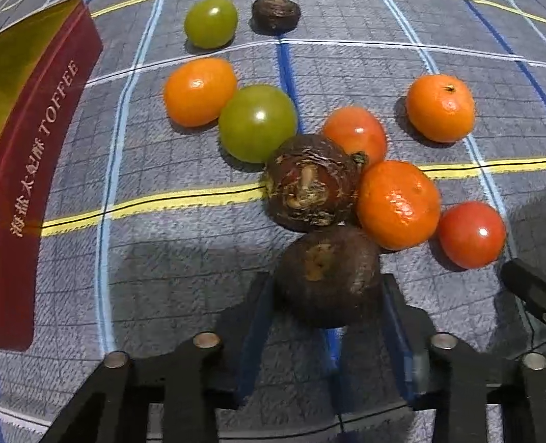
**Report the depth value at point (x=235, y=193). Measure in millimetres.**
About 146 millimetres

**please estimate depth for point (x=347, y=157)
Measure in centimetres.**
About 11.8 centimetres

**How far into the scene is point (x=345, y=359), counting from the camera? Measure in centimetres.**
About 11.7 centimetres

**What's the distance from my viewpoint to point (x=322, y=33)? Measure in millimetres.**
About 190 millimetres

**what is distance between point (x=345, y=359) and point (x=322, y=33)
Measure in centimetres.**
About 20.3 centimetres

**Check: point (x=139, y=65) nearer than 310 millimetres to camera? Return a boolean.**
True

